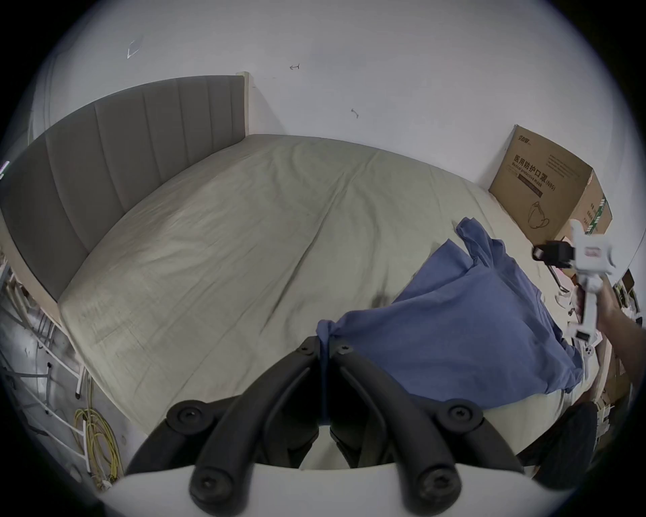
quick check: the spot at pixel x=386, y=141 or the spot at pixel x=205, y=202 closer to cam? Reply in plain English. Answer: Of the spot at pixel x=386, y=141 and the spot at pixel x=205, y=202, the one in front from the camera's view is the spot at pixel x=205, y=202.
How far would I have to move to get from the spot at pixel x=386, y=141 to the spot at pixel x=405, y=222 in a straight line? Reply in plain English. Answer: The spot at pixel x=386, y=141 and the spot at pixel x=405, y=222 are 0.716 metres apart.
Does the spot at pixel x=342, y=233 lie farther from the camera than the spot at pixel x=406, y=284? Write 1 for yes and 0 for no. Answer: 1
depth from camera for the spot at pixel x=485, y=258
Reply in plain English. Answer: By my estimate, the spot at pixel x=485, y=258 is 0.327 metres from the camera.
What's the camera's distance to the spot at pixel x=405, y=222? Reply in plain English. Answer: The depth of the spot at pixel x=405, y=222 is 0.403 metres.
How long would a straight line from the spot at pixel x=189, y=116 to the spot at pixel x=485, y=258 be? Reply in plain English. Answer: Going straight from the spot at pixel x=189, y=116 to the spot at pixel x=485, y=258 covers 0.991 metres.
